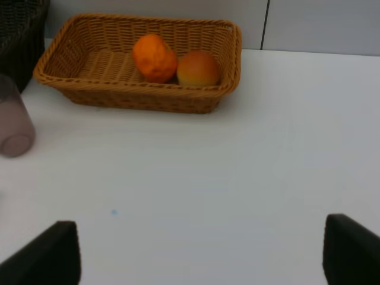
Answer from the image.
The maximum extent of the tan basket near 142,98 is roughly 29.6 cm.
